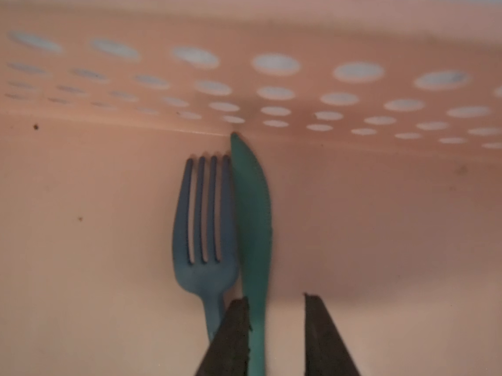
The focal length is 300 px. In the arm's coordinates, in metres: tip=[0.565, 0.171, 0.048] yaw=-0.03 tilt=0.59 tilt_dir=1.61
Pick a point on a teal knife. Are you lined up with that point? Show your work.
Teal knife: pixel (252, 206)
Where the gripper would land: (271, 295)
Gap right in the picture ≈ -0.006 m
Gap up in the picture ≈ 0.031 m
Picture right, in the arm's axes = (cos(yaw), sin(yaw)) = (cos(-0.03), sin(-0.03)) = (1.000, -0.030)
Picture up, in the arm's axes = (-sin(yaw), cos(yaw)) = (0.030, 1.000)
Move = gap right × picture right + gap up × picture up = -0.006 × (1.000, -0.030) + 0.031 × (0.030, 1.000) = (-0.005, 0.031) m
Goal = tip + move = (0.565, 0.171) + (-0.005, 0.031) = (0.560, 0.202) m
Length of the move = √((-0.005)² + 0.031²) = 0.031 m
Lined up (within 0.02 m)? 0.031 ≥ 0.02, so no
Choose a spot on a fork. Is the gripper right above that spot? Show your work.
Fork: pixel (206, 275)
Where the gripper would land: (271, 295)
Gap right in the picture ≈ -0.022 m
Gap up in the picture ≈ 0.009 m
Picture right, in the arm's axes = (cos(yaw), sin(yaw)) = (cos(-0.03), sin(-0.03)) = (1.000, -0.030)
Picture up, in the arm's axes = (-sin(yaw), cos(yaw)) = (0.030, 1.000)
Move = gap right × picture right + gap up × picture up = -0.022 × (1.000, -0.030) + 0.009 × (0.030, 1.000) = (-0.022, 0.010) m
Goal = tip + move = (0.565, 0.171) + (-0.022, 0.010) = (0.543, 0.181) m
Length of the move = √((-0.022)² + 0.010²) = 0.024 m
Lined up (within 0.02 m)? 0.024 ≥ 0.02, so no
